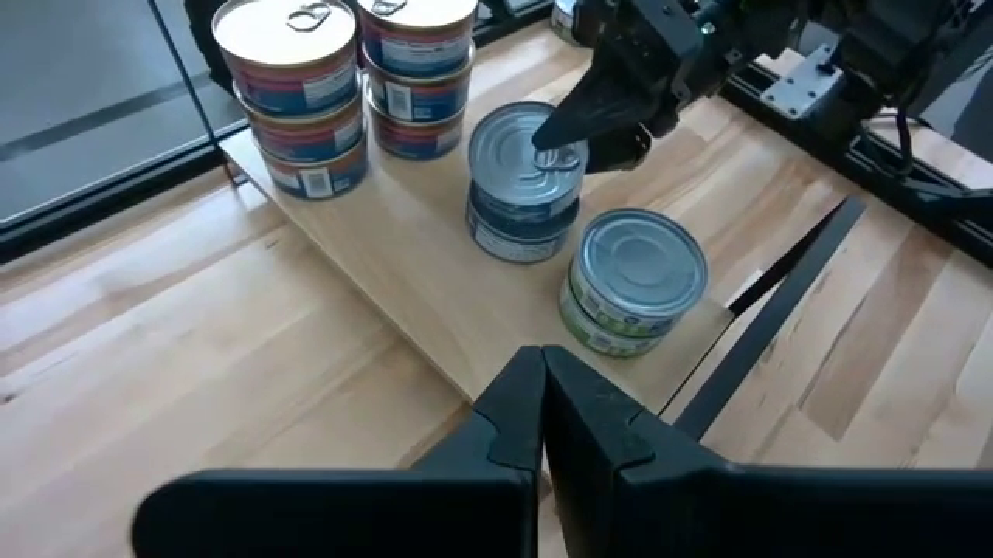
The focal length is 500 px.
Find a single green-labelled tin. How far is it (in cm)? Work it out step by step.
Position in the image: (636, 282)
Edges: (589, 225), (681, 317)
Apparent span = √((681 - 589)² + (317 - 225)²) = 130 px
Real span ≈ 8.4 cm
Depth = focal length × real span / apparent span = 500 × 8.4 / 130 = 32.3 cm
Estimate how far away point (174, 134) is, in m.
1.57
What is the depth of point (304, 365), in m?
0.37
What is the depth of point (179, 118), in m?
1.61
